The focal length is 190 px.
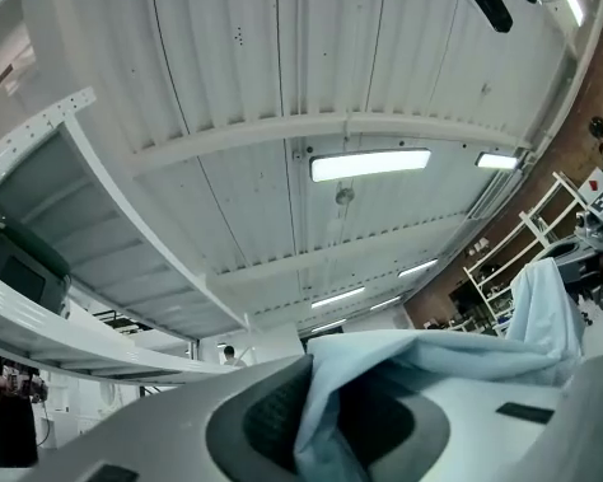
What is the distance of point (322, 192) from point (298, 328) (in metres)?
4.45

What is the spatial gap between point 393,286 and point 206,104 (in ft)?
18.68

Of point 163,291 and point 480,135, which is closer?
point 163,291

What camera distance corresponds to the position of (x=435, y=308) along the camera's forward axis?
16.102 feet

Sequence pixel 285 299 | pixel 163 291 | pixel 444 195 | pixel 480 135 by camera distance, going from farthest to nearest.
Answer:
pixel 285 299 → pixel 444 195 → pixel 480 135 → pixel 163 291

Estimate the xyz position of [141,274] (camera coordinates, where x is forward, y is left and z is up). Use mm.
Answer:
(765, 754, -143)

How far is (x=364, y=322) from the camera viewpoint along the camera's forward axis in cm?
525.1

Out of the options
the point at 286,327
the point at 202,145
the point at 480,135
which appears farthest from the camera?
the point at 286,327

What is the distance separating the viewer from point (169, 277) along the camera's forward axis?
2.744ft

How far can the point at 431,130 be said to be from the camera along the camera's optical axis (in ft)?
4.88

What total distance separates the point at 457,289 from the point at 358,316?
298.6cm

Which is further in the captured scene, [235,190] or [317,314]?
[317,314]

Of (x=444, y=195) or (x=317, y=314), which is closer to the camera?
(x=444, y=195)

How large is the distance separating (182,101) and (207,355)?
2205 millimetres

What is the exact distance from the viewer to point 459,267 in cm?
405.2

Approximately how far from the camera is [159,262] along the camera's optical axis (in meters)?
0.74

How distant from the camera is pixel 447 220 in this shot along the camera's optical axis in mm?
3325

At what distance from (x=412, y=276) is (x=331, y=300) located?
2.78 m

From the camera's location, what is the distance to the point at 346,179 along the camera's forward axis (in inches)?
79.99

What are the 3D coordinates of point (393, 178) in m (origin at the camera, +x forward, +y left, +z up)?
(2.182, -1.134, 0.796)

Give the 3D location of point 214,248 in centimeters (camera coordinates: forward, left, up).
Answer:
(231.2, 108.9, -8.6)

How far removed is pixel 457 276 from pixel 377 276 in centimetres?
227.9

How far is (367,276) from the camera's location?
4488mm
